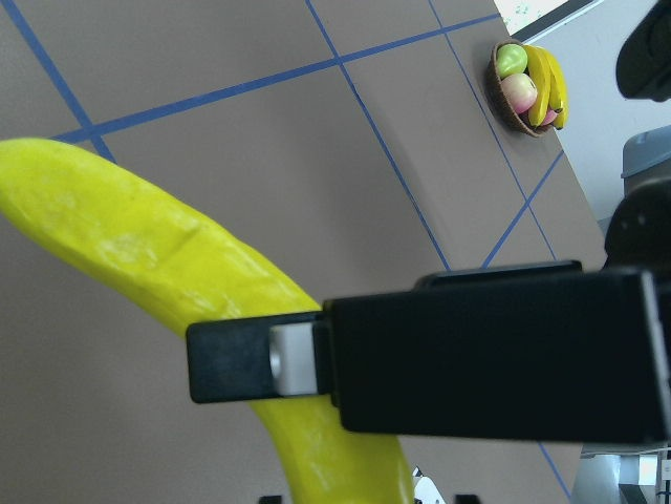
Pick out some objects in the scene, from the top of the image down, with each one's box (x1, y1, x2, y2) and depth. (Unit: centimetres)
- brown wicker basket: [485, 39, 553, 138], 106.2 cm
- green apple: [496, 43, 527, 79], 105.2 cm
- yellow banana: [523, 45, 551, 127], 106.5 cm
- yellow banana: [539, 47, 568, 112], 108.5 cm
- yellow banana: [0, 139, 413, 504], 14.7 cm

